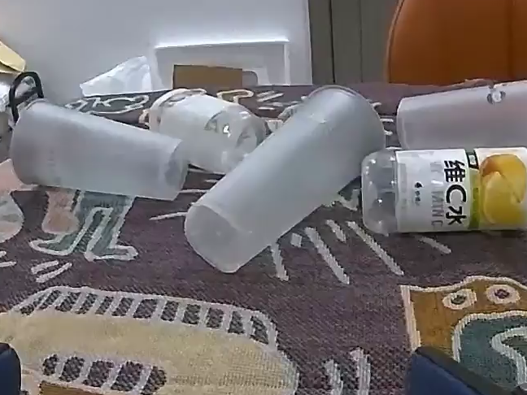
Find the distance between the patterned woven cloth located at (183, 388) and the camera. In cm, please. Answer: 32.7 centimeters
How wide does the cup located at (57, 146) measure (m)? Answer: 0.066 meters
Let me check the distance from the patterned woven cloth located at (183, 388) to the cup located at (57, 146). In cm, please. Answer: 28.2 centimeters
